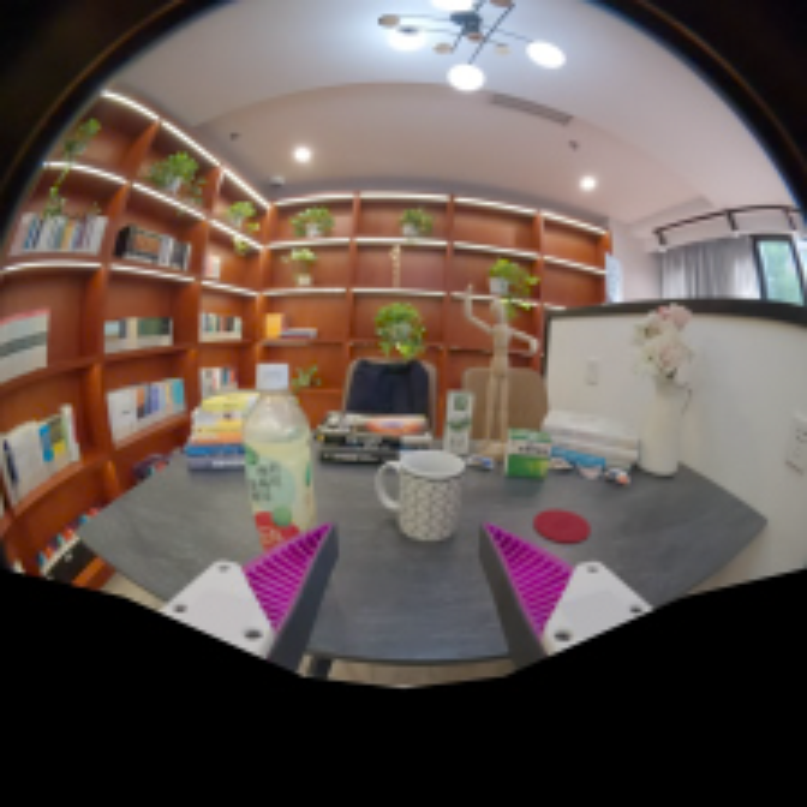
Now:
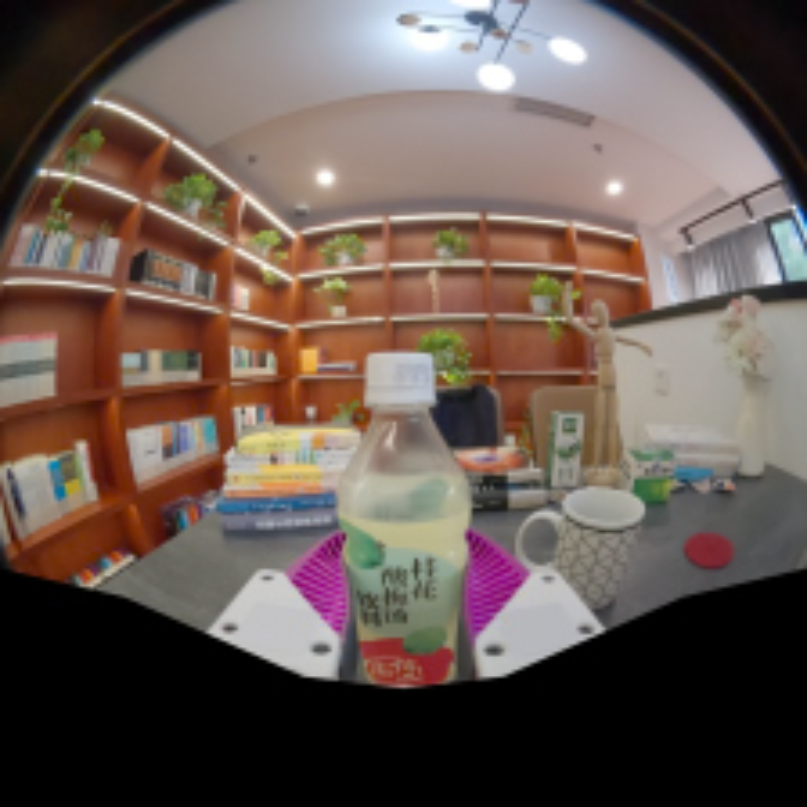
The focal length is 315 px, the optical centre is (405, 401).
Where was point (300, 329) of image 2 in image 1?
[267, 296]
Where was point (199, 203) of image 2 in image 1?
[181, 180]
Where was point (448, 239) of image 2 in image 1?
[414, 218]
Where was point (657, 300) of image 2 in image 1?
[615, 295]
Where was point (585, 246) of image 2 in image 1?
[552, 235]
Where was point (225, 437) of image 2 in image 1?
[191, 397]
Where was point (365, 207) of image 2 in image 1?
[338, 182]
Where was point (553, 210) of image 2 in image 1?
[523, 198]
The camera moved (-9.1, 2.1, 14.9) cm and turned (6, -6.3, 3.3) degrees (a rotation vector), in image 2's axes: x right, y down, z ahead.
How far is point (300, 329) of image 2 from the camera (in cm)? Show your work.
In image 1: (267, 296)
Lens distortion: too large to triangulate
Estimated depth ~ 265.9 cm
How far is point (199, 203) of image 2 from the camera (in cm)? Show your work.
In image 1: (181, 180)
Lens distortion: too large to triangulate
Estimated depth ~ 120.3 cm
